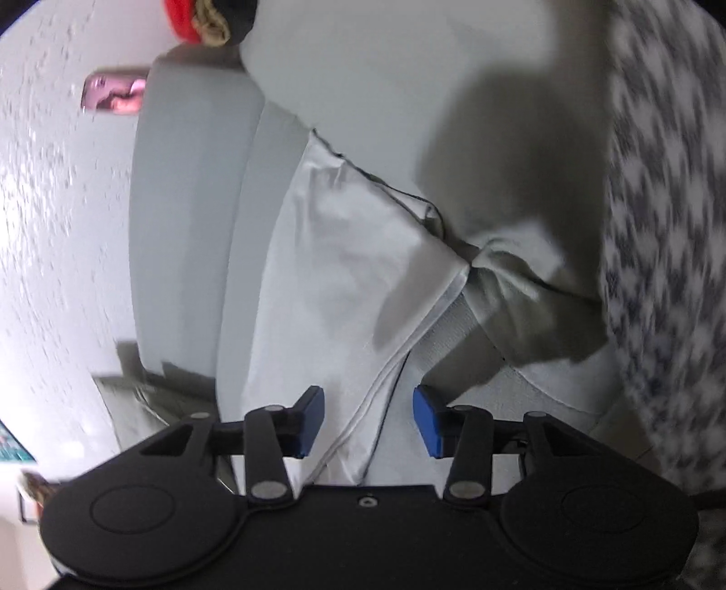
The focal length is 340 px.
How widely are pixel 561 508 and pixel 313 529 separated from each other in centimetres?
4.4

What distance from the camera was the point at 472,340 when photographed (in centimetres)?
16.0

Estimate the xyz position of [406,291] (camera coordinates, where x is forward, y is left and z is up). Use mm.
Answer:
(185, -19, 12)

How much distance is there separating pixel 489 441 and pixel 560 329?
2.72 inches

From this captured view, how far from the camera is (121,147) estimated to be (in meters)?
0.53

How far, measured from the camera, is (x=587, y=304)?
0.11 m

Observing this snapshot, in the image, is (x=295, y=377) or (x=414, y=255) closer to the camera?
(x=414, y=255)

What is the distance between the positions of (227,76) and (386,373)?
1.815 feet

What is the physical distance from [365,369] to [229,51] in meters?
0.64

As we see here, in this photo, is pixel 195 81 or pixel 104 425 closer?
pixel 195 81

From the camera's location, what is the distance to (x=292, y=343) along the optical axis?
0.33 m

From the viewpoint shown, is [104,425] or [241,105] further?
[104,425]

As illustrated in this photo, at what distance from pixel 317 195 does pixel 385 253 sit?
0.12 m

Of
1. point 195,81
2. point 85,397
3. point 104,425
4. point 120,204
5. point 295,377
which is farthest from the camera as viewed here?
point 104,425

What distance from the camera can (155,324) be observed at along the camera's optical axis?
77.0cm

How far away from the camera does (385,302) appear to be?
7.87 inches

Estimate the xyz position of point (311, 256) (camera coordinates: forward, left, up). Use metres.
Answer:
(0.288, 0.052, 0.050)

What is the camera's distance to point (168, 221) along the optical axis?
583mm

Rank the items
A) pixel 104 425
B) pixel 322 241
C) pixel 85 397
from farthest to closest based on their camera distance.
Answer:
pixel 104 425 → pixel 85 397 → pixel 322 241

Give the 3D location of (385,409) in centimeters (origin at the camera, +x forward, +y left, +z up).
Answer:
(21.0, -0.9, -6.0)

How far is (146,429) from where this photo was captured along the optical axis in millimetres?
803

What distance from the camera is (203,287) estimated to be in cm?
70.3

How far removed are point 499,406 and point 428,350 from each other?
54mm
